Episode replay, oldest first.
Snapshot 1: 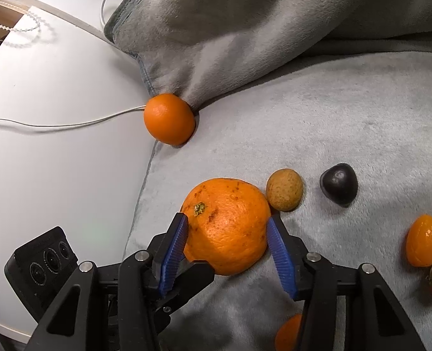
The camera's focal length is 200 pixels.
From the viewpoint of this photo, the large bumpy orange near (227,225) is 11.6 centimeters away.
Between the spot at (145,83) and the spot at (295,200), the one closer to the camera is the spot at (295,200).
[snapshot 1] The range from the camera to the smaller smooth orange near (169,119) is 23.2 centimeters.
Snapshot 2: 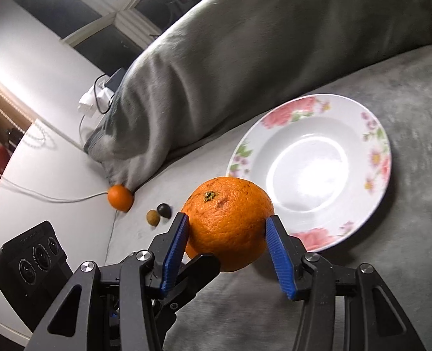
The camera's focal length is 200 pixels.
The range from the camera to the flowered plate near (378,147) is 12.1 centimeters.
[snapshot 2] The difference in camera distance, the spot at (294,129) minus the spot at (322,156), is 3.4 centimeters.
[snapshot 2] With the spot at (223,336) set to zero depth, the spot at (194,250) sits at -3.0 centimeters.
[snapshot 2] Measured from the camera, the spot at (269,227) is 11.3 centimeters away.
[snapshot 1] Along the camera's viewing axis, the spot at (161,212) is 25.0 centimeters out.
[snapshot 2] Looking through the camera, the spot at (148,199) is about 42.6 centimeters away.
